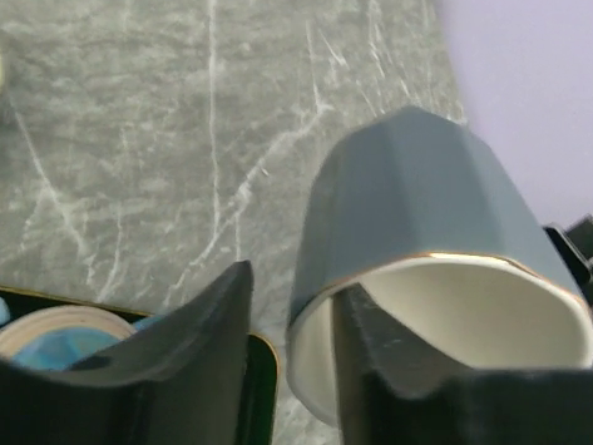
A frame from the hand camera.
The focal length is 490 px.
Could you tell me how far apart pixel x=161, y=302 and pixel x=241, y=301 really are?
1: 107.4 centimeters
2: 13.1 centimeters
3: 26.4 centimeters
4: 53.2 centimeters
3: 26.4 centimeters
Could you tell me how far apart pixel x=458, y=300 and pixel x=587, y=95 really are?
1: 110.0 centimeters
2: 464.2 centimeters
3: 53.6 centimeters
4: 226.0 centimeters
3: 53.6 centimeters
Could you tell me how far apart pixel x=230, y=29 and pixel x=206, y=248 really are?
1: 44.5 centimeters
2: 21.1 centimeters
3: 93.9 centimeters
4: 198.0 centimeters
2: 21.1 centimeters
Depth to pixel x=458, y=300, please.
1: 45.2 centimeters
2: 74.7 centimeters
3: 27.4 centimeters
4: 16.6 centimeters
4: 16.6 centimeters
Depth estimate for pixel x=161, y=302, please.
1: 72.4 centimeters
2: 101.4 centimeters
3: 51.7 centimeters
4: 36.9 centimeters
4: 36.9 centimeters
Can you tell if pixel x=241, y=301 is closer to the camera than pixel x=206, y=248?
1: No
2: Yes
2: Yes
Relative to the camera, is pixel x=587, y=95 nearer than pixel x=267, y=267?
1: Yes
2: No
2: No
